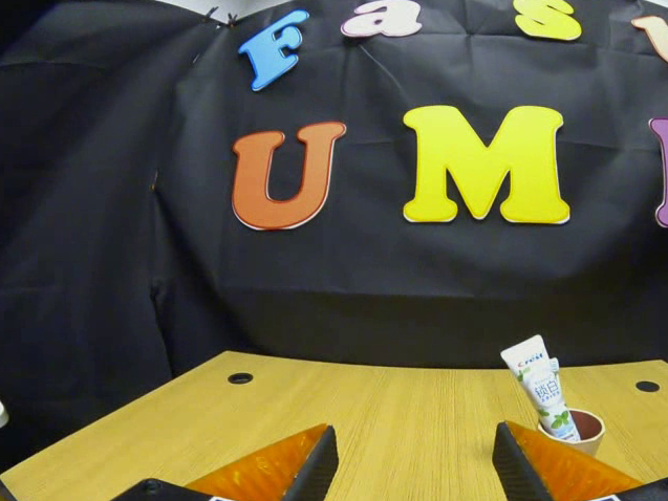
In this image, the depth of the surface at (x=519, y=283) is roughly 452 millimeters.
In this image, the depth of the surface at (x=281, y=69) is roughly 664 millimeters.
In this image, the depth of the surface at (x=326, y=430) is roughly 135 millimeters.
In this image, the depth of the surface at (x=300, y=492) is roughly 83 millimeters.
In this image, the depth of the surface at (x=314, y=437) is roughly 132 millimeters.
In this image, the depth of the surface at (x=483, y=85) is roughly 481 millimeters.
